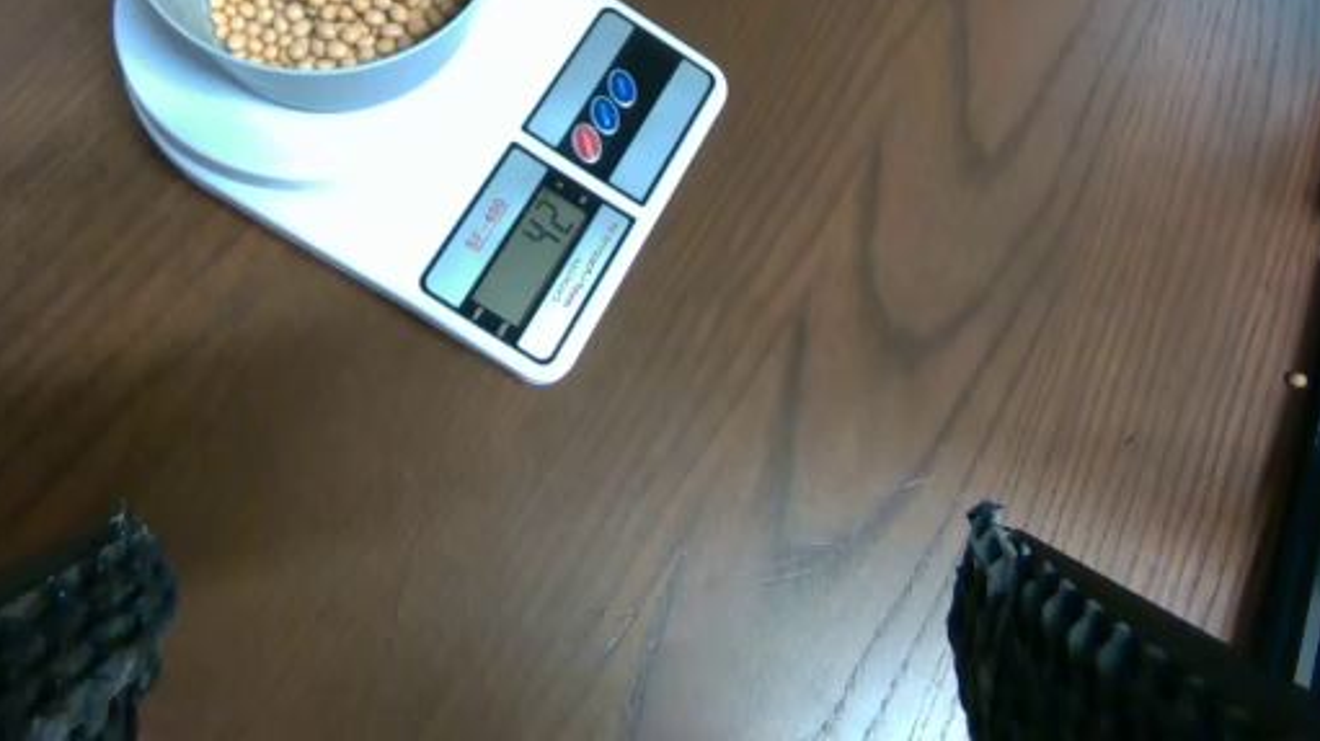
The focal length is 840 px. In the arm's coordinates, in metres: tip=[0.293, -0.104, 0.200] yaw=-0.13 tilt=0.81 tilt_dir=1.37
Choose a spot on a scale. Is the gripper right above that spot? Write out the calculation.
Scale: pixel (479, 189)
Spot straight below the gripper: (514, 581)
Offset right in the image ≈ -0.019 m
Offset up in the image ≈ 0.137 m
Image right, in the arm's axes = (cos(yaw), sin(yaw)) = (cos(-0.13), sin(-0.13)) = (0.992, -0.130)
Image up, in the arm's axes = (-sin(yaw), cos(yaw)) = (0.130, 0.992)
Move = offset right × image right + offset up × image up = -0.019 × (0.992, -0.130) + 0.137 × (0.130, 0.992) = (-0.001, 0.138) m
New position = tip + move = (0.293, -0.104) + (-0.001, 0.138) = (0.292, 0.034) m
Length of the move = √((-0.001)² + 0.138²) = 0.138 m
Lined up (within 0.02 m)? 0.138 ≥ 0.02, so no
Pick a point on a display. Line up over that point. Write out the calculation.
Display: pixel (515, 280)
Spot straight below the gripper: (514, 581)
Offset right in the image ≈ -0.003 m
Offset up in the image ≈ 0.103 m
Image right, in the arm's axes = (cos(yaw), sin(yaw)) = (cos(-0.13), sin(-0.13)) = (0.992, -0.130)
Image up, in the arm's axes = (-sin(yaw), cos(yaw)) = (0.130, 0.992)
Move = offset right × image right + offset up × image up = -0.003 × (0.992, -0.130) + 0.103 × (0.130, 0.992) = (0.010, 0.103) m
New position = tip + move = (0.293, -0.104) + (0.010, 0.103) = (0.303, -0.001) m
Length of the move = √(0.010² + 0.103²) = 0.103 m
Already lined up (within 0.02 m)? 0.103 ≥ 0.02, so no
